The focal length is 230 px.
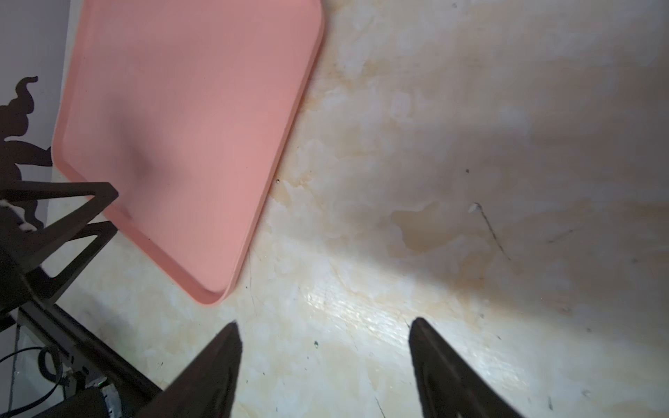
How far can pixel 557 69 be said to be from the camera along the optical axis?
12.5 cm

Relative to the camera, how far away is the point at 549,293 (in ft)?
0.41

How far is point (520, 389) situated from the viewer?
0.423ft

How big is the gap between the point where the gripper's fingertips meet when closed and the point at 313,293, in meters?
0.09

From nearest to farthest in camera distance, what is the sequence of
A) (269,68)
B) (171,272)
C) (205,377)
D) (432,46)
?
(205,377) → (432,46) → (269,68) → (171,272)

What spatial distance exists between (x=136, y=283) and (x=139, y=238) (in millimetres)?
54

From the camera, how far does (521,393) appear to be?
129mm

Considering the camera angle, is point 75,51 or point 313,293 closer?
point 313,293

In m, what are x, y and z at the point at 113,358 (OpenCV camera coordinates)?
(-0.260, 0.184, 0.286)

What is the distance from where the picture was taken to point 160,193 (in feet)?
0.86

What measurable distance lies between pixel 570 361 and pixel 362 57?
207 mm

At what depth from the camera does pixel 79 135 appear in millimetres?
344

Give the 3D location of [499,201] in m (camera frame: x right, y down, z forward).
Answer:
(0.100, 0.002, 0.135)

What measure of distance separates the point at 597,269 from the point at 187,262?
0.31 metres

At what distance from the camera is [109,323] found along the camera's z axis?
29.9 cm

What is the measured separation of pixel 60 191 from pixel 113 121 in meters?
0.16

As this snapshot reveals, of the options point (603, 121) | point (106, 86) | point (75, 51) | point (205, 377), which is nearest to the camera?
point (205, 377)

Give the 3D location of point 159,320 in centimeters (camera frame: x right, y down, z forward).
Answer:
(-18.4, 12.7, 25.9)

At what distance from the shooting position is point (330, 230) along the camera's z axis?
6.99 inches

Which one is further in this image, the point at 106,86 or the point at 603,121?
the point at 106,86

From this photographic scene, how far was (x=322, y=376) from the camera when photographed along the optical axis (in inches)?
6.99

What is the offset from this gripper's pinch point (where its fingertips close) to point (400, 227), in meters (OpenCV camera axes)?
(0.051, -0.032, 0.062)

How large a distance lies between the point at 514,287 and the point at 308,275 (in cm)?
13.1

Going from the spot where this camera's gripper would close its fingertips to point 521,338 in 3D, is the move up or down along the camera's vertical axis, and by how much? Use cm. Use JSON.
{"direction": "down", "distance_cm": 2.2}

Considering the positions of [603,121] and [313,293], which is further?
[313,293]

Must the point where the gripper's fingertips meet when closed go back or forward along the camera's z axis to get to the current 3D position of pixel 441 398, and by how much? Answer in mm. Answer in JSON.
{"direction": "back", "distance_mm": 19}

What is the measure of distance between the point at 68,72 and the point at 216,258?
0.41 metres
